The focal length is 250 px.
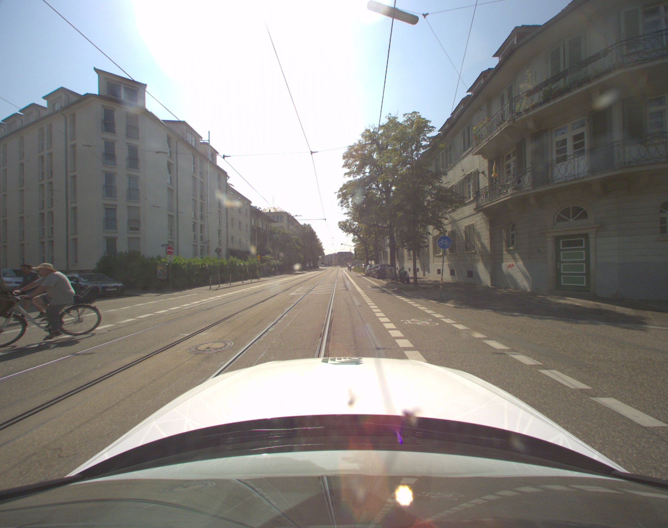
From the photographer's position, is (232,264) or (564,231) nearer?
(564,231)

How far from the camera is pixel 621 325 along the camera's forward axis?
21.0 feet

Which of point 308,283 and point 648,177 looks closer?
point 648,177

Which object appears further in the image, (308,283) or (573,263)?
(308,283)

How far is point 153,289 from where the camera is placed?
18013 millimetres

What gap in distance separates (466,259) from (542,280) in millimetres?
5974

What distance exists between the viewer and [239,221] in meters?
43.3

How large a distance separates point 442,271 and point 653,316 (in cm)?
1388

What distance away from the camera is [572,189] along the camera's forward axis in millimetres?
10182

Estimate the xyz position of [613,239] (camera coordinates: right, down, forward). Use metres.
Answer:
(10.16, -0.85, 9.24)

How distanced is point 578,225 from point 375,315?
9476 millimetres

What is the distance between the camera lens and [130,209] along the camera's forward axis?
71.2 feet

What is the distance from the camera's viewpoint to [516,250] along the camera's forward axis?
12544 millimetres

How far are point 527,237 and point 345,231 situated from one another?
2812 centimetres

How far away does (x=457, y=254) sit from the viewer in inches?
721

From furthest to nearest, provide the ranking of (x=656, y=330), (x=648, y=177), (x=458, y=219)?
(x=458, y=219)
(x=648, y=177)
(x=656, y=330)

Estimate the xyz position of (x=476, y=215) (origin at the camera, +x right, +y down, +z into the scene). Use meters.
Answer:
(8.63, -2.91, 15.66)

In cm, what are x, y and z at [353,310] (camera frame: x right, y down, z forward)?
(50, 161, 853)

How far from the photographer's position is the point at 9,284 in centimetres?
1783

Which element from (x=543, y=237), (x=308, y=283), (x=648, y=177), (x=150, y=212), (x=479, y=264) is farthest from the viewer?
(x=150, y=212)

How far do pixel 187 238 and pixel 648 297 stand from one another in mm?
34394

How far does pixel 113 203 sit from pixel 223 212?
16.5m

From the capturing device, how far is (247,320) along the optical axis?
7095mm
